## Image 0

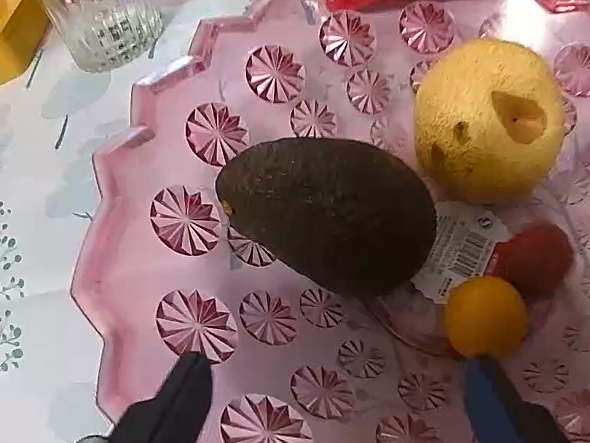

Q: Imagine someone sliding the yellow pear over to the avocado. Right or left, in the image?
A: left
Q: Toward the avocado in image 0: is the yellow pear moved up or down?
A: down
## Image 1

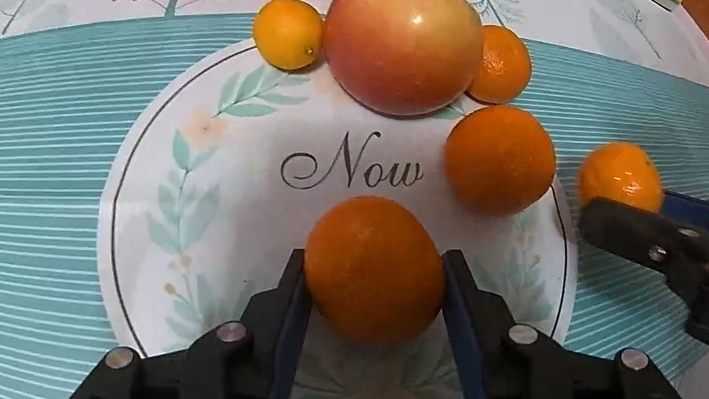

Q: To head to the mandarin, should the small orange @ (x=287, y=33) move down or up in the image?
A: down
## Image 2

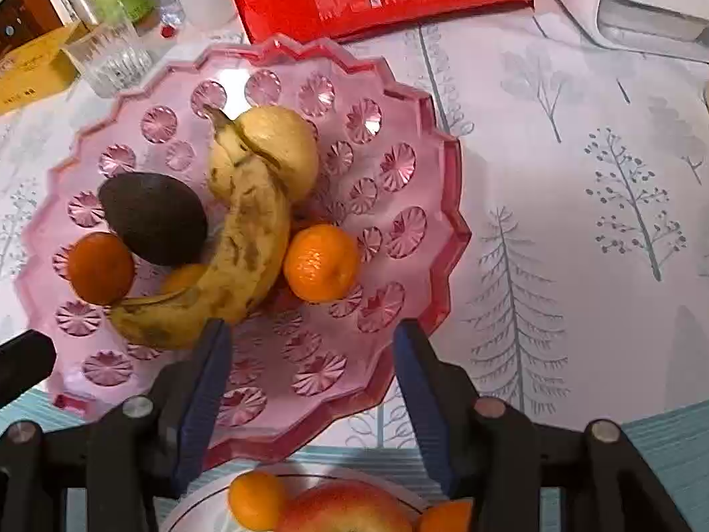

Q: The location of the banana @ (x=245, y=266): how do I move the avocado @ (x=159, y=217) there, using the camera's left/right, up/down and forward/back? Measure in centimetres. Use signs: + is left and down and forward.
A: [-6.0, 2.4, -4.3]
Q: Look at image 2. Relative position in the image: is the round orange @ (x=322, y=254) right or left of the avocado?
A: right
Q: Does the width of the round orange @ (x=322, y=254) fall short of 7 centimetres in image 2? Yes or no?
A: yes
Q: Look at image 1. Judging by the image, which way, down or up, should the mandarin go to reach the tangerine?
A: up
